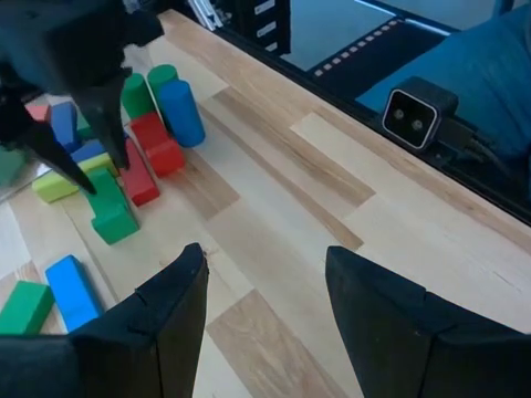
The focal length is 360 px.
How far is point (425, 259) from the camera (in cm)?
25.9
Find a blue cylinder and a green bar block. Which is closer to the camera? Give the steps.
Blue cylinder: pixel (179, 111), depth ≈ 32.9 cm
Green bar block: pixel (22, 316), depth ≈ 26.3 cm
Comparison: 26.3 < 32.9
Answer: green bar block
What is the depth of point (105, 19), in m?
0.178
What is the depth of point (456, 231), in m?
0.268
